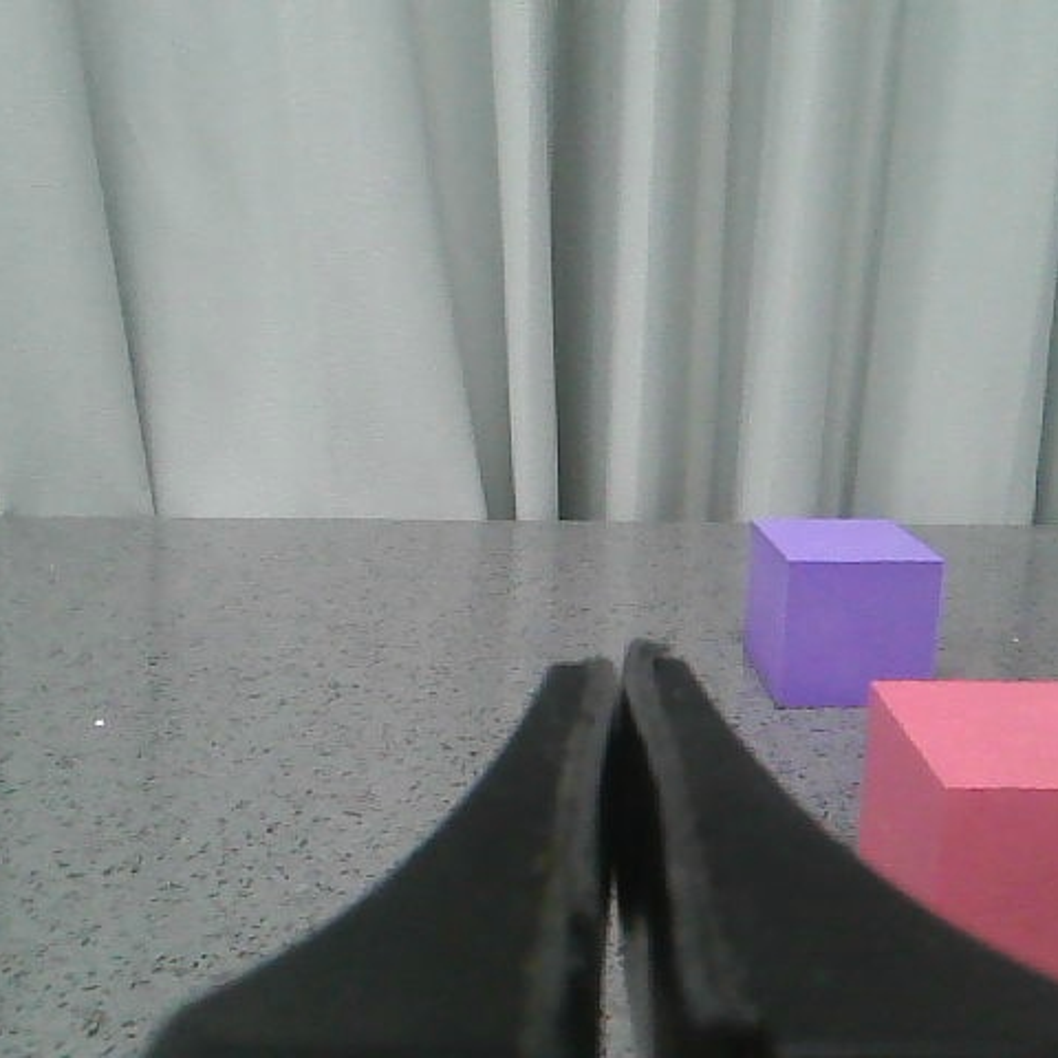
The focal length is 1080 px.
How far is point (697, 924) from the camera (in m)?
0.069
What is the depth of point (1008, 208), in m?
0.654
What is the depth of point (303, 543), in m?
0.614
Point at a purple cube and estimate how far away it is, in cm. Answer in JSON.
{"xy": [845, 607], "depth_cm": 41.1}
